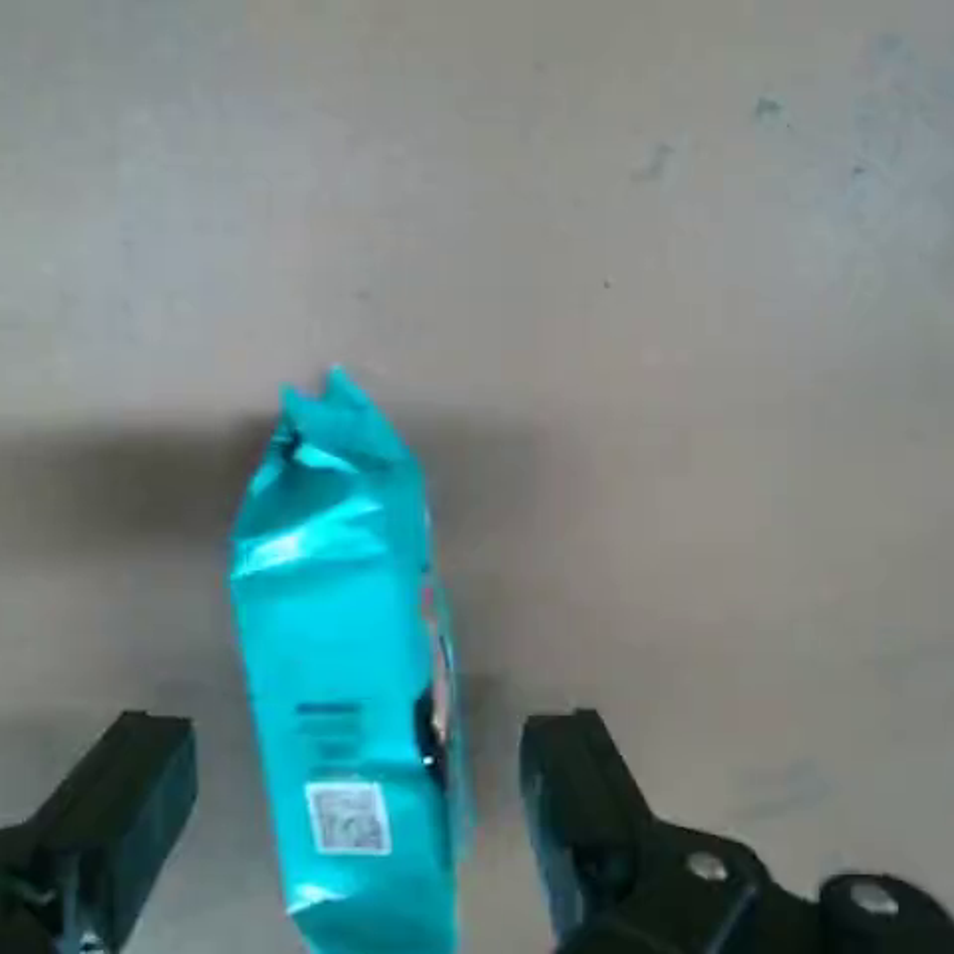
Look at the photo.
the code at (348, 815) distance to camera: 14.7 centimeters
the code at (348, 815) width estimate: 1.5 centimeters
